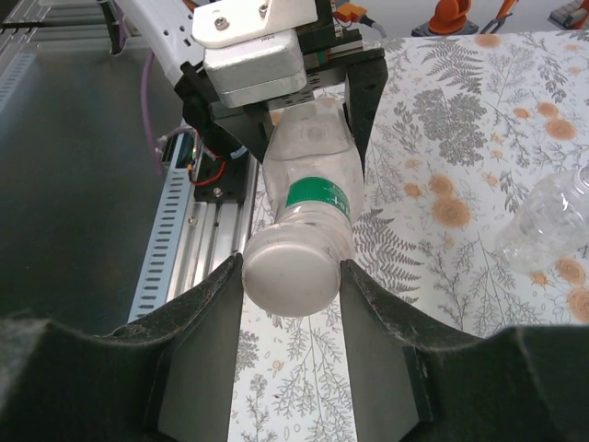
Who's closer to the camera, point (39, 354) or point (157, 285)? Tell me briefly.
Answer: Point (39, 354) is the nearer one.
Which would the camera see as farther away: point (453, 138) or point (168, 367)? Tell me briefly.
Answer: That would be point (453, 138).
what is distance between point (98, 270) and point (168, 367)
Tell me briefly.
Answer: About 46.0 cm, straight-line.
